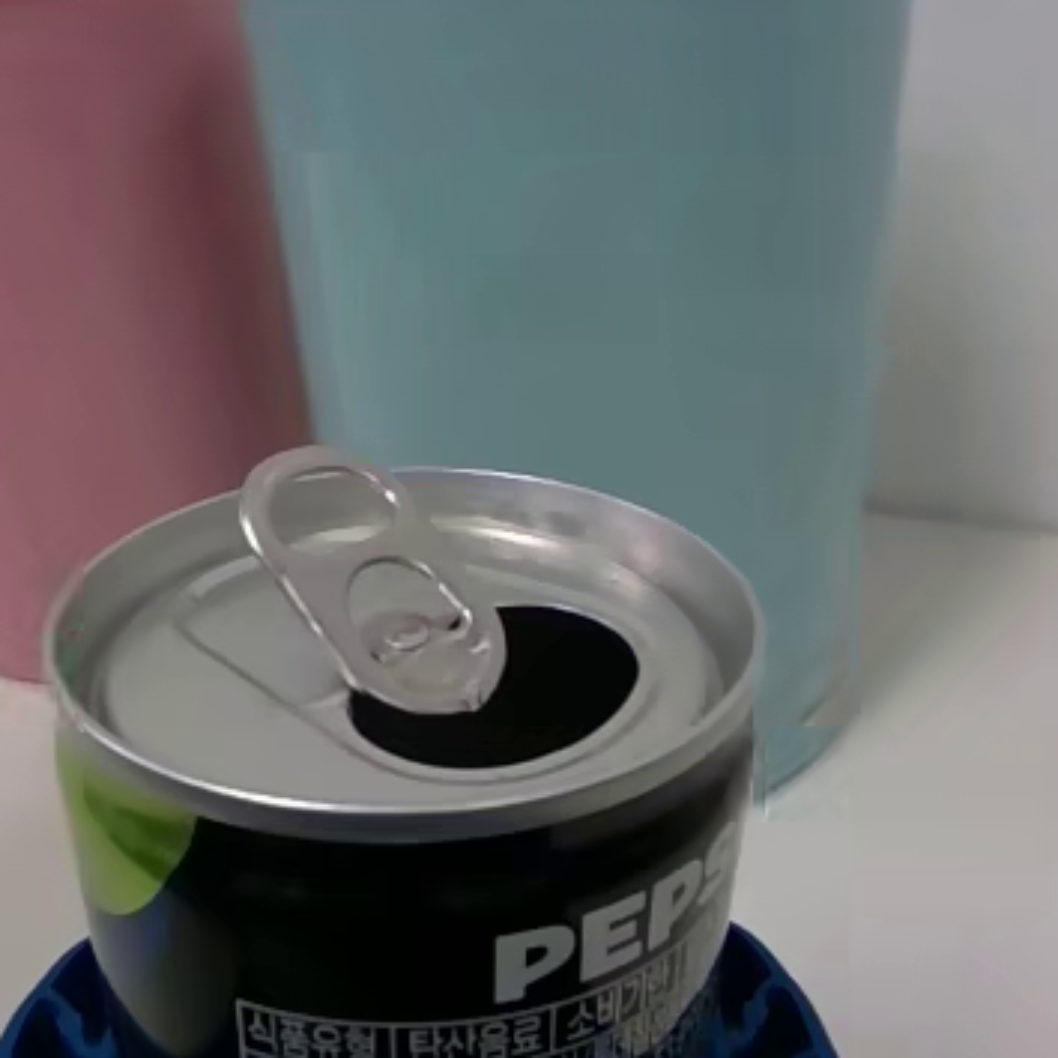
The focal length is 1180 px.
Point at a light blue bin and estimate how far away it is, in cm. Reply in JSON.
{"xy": [656, 207], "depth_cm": 23.3}
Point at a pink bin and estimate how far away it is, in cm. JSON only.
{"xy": [52, 273], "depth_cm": 33.9}
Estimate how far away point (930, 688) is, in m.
0.36
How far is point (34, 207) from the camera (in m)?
0.33
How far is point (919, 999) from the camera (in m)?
0.26
